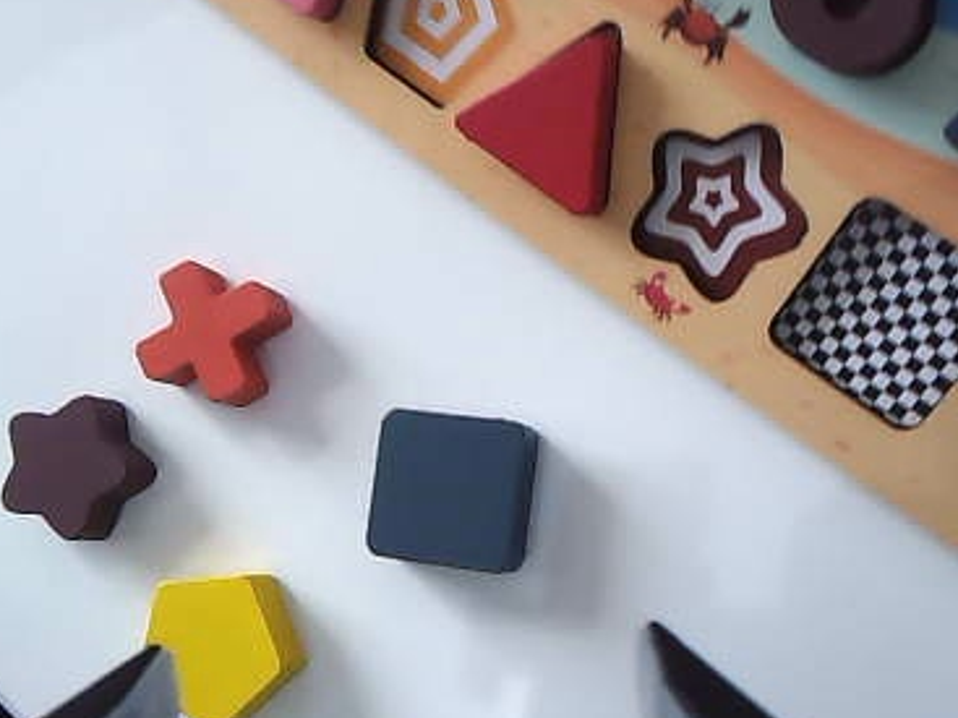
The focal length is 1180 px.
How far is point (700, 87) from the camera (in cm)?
23.7
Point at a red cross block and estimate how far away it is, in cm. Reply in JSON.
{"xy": [217, 335], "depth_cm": 27.3}
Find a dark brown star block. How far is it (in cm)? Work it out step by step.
Pixel: (74, 466)
Opposite edges: (72, 540), (88, 394)
Span in pixels = sqrt((88 - 72)^2 + (540 - 394)^2) = 147 px
True span ≈ 3.4 cm
Distance from the camera = focal length * true span / span in pixels = 1180 * 3.4 / 147 = 27.3 cm
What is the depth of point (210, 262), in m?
0.289
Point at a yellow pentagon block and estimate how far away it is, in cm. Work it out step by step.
Pixel: (228, 648)
Opposite edges: (199, 578), (263, 707)
Span in pixels = sqrt((263 - 199)^2 + (707 - 578)^2) = 144 px
True span ≈ 3.3 cm
Distance from the camera = focal length * true span / span in pixels = 1180 * 3.3 / 144 = 27.0 cm
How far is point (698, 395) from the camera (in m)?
0.251
